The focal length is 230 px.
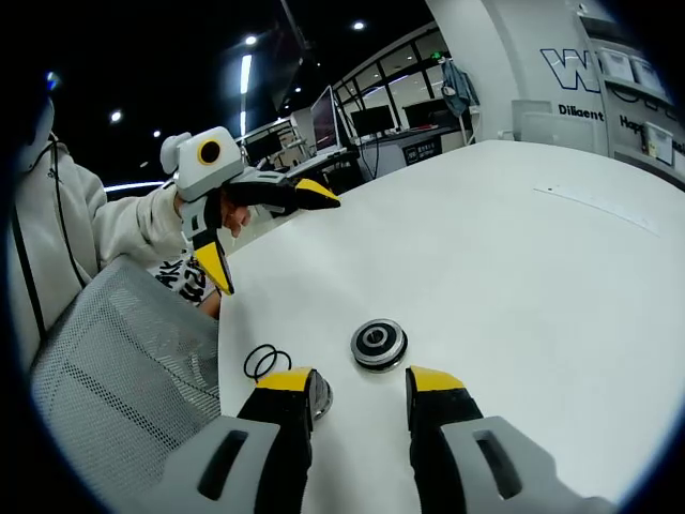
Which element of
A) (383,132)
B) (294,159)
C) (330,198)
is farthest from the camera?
(294,159)

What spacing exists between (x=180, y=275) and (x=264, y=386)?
2.334 ft

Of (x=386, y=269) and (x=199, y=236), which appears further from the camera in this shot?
(x=386, y=269)

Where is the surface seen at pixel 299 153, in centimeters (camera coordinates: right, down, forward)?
(-113.0, -232.5, 433.7)

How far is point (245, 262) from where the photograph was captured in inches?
17.69

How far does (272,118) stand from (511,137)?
203.53 inches

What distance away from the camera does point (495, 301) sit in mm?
170

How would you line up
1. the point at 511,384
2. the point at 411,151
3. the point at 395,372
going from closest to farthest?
1. the point at 511,384
2. the point at 395,372
3. the point at 411,151

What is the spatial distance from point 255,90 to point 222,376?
491.5 cm

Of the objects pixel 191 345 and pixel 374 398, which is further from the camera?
pixel 191 345

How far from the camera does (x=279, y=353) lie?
205 mm

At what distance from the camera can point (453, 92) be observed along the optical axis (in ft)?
5.447

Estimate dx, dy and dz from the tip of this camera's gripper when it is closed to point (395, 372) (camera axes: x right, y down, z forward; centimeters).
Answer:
(2.8, 1.9, 2.8)

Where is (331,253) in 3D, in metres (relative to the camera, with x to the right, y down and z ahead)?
(-0.032, -0.015, 0.347)

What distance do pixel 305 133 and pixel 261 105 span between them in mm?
1298

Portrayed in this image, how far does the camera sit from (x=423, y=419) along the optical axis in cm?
6.1

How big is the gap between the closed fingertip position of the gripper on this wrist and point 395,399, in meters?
0.043

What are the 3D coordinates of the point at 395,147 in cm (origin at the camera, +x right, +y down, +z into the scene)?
(40.8, -109.7, 192.7)

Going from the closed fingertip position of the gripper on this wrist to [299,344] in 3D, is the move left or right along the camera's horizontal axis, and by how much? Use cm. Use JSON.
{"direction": "left", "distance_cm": 5.6}

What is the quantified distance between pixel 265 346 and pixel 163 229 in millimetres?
210

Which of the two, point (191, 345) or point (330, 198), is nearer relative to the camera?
point (330, 198)

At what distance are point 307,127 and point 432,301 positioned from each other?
5665 mm

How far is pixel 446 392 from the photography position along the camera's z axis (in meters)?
0.069

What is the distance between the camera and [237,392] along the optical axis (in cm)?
17.5

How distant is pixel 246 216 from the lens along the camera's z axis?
0.248m

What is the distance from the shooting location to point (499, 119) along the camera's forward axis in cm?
161.3

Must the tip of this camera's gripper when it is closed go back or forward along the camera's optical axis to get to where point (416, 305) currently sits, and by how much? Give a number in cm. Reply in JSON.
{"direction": "forward", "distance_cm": 7.7}
